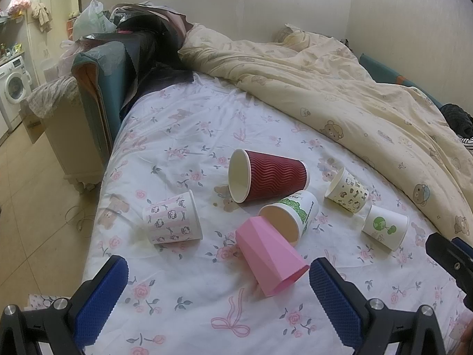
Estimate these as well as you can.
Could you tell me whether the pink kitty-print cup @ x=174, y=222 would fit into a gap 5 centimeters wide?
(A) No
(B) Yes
(A)
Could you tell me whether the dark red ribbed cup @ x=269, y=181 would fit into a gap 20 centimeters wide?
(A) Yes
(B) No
(A)
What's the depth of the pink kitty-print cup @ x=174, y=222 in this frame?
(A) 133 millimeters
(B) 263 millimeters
(B)
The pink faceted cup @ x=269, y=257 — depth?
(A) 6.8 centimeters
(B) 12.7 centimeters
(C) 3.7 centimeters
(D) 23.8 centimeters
(D)
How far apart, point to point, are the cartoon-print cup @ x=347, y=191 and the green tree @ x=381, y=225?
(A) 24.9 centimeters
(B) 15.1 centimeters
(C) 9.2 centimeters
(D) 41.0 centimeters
(C)
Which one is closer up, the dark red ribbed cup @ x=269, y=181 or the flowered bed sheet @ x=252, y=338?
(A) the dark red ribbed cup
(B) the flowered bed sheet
(B)
